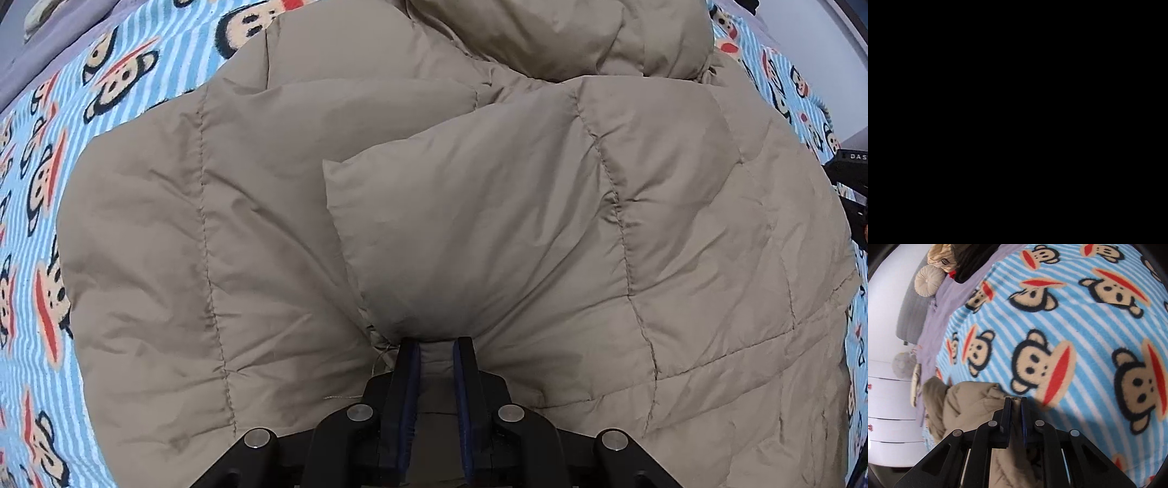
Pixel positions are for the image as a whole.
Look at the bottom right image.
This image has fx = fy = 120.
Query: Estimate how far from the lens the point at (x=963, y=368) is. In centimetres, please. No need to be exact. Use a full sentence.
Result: The distance between the lens and the point at (x=963, y=368) is 21 centimetres.
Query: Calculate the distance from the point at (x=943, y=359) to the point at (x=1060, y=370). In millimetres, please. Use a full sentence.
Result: The point at (x=1060, y=370) lies at a distance from the point at (x=943, y=359) of about 310 millimetres.
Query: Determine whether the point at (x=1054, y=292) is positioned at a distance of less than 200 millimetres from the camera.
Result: Yes.
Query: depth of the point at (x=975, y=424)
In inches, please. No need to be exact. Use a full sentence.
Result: In this image, the depth of the point at (x=975, y=424) is roughly 5 inches.
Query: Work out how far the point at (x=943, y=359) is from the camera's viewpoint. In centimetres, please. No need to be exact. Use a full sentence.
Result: The distance between the lens and the point at (x=943, y=359) is 29 centimetres.
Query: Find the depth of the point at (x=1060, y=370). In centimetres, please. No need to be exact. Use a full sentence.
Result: Looking through the camera, the point at (x=1060, y=370) is about 11 centimetres away.
